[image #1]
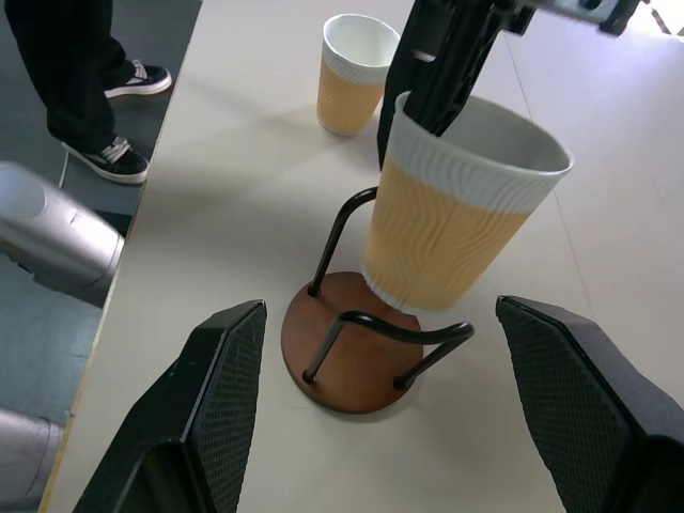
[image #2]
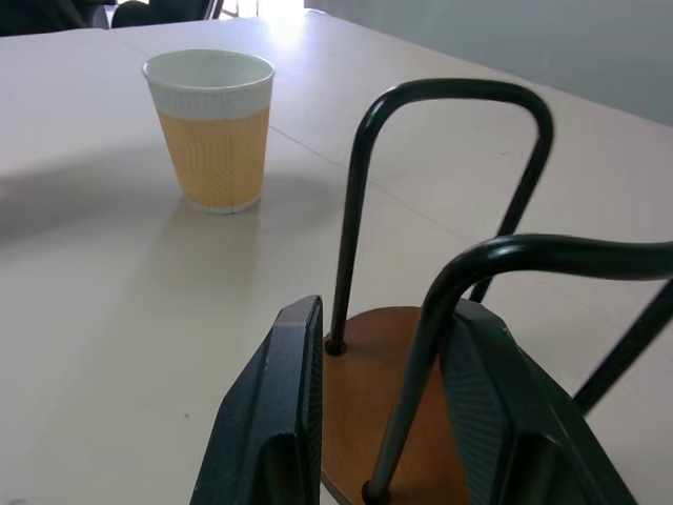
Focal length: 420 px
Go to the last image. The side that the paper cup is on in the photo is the left.
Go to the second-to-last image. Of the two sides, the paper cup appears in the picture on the right.
